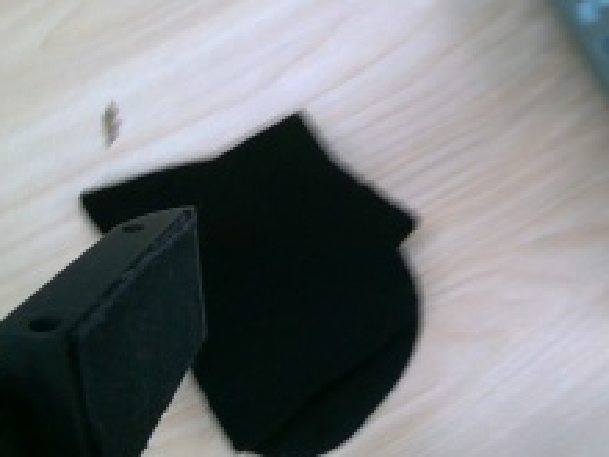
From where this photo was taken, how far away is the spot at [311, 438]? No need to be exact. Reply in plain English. Looks like 9 inches.
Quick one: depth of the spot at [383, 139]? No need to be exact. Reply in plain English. Its depth is about 9 inches.
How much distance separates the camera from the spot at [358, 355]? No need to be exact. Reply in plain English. 9 inches, roughly.
